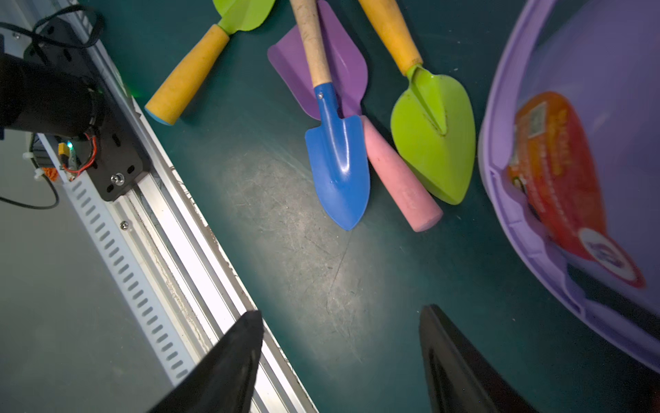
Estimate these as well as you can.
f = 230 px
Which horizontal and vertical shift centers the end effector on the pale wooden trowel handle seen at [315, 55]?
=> 0.6 inches left, 3.9 inches up
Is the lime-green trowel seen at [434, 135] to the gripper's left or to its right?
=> Right
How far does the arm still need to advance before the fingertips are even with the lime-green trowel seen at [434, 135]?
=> 5.1 inches
